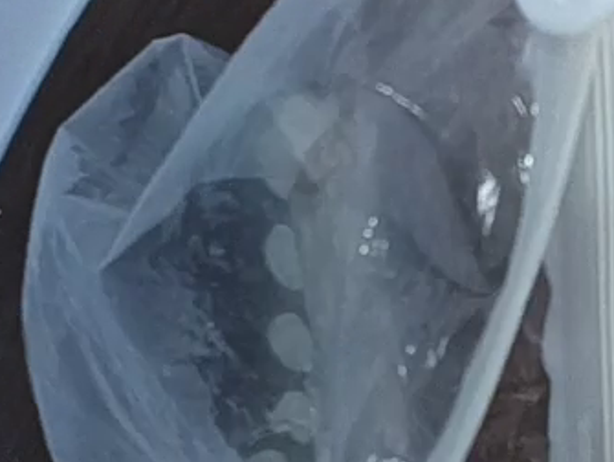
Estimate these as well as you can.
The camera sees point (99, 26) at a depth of 416 mm.
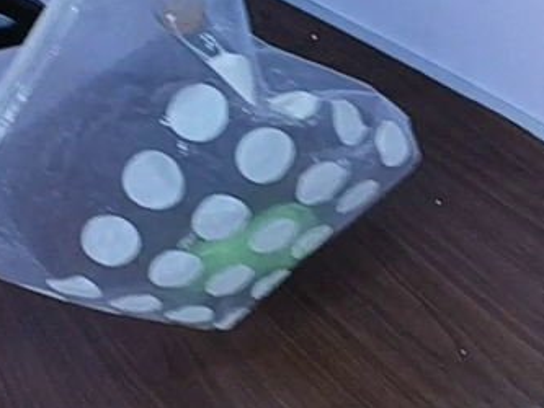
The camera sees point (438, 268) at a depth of 476 mm.
